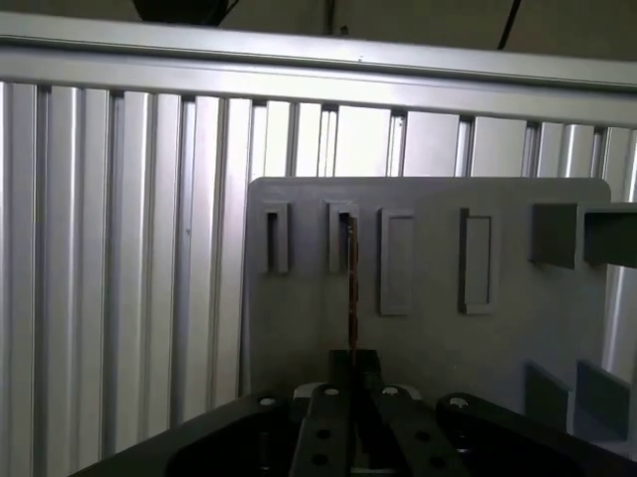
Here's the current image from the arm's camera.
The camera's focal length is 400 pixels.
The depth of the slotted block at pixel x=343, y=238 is 21 cm.
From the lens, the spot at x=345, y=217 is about 21 cm away.
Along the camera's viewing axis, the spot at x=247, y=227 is 22 cm out.
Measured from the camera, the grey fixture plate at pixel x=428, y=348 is 22 cm away.
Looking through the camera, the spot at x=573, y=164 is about 23 cm away.
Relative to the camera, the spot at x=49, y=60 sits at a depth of 21 cm.
